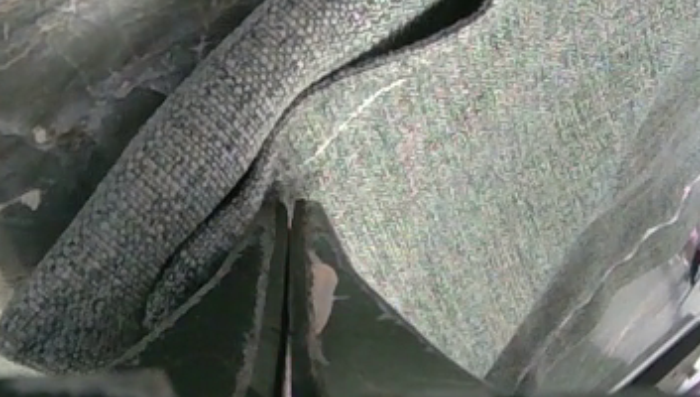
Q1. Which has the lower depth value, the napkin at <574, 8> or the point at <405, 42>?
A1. The point at <405, 42>

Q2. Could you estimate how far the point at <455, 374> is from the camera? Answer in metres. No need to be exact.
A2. Approximately 0.08 m

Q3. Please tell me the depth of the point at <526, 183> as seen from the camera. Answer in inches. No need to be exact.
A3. Approximately 9 in

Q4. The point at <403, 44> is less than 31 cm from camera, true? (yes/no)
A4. Yes

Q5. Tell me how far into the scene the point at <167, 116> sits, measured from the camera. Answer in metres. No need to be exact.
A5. Approximately 0.12 m

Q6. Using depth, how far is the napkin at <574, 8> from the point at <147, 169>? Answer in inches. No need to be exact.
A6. Approximately 4 in

